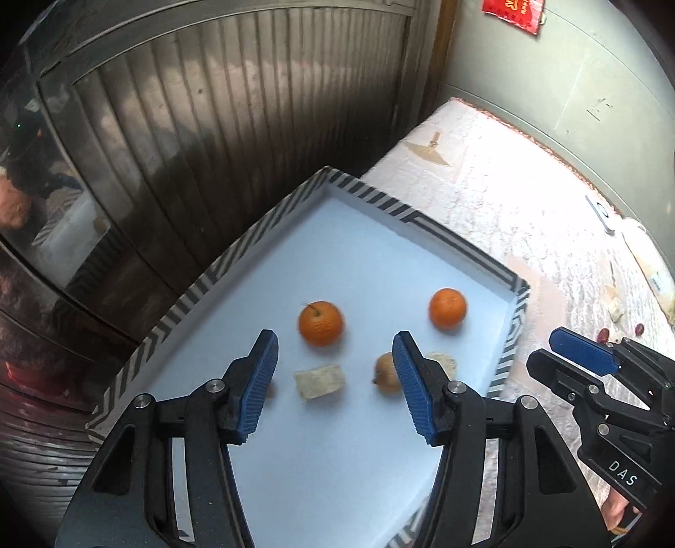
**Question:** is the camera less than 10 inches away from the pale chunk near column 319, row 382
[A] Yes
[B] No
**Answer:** [A] Yes

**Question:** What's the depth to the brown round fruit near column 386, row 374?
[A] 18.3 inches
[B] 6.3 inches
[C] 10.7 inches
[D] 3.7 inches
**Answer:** [B] 6.3 inches

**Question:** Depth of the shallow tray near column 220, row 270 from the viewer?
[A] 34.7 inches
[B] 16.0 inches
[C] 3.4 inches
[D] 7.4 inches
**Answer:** [D] 7.4 inches

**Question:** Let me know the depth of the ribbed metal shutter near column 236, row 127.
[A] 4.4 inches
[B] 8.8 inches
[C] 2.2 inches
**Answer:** [B] 8.8 inches

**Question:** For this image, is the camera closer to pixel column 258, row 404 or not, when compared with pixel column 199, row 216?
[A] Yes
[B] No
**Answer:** [A] Yes

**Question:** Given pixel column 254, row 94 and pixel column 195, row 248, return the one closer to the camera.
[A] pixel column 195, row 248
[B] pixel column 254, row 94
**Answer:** [B] pixel column 254, row 94

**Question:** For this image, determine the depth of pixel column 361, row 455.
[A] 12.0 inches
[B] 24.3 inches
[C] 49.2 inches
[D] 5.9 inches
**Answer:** [D] 5.9 inches

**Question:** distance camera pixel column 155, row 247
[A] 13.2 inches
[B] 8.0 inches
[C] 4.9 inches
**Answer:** [B] 8.0 inches

